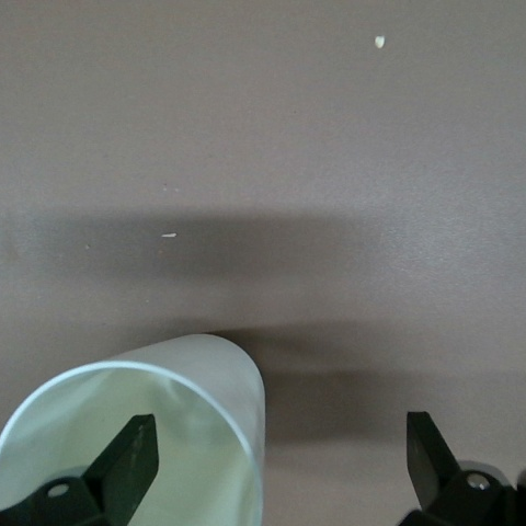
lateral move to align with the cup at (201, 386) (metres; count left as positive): +0.019
